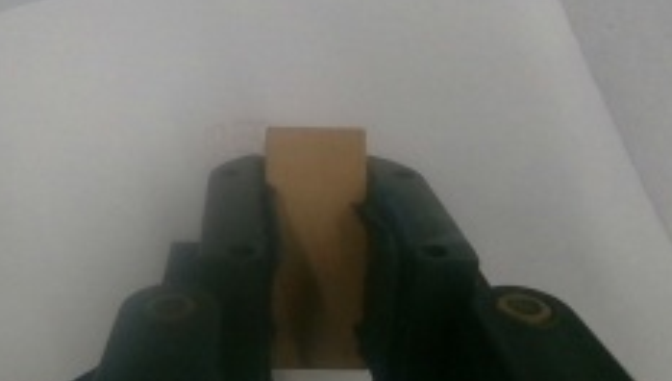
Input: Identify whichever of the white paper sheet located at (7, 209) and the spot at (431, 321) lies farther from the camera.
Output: The white paper sheet located at (7, 209), it's more distant.
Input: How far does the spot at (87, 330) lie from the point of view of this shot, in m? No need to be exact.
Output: The spot at (87, 330) sits about 0.10 m away.
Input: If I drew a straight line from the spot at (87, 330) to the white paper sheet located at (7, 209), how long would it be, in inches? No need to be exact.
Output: My estimate is 1 in.
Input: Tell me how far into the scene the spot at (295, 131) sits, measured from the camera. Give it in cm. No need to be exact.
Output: Roughly 9 cm.
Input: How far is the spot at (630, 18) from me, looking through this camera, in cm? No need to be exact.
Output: It's about 13 cm away.
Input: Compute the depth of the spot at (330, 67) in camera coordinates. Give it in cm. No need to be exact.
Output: I'd say 12 cm.
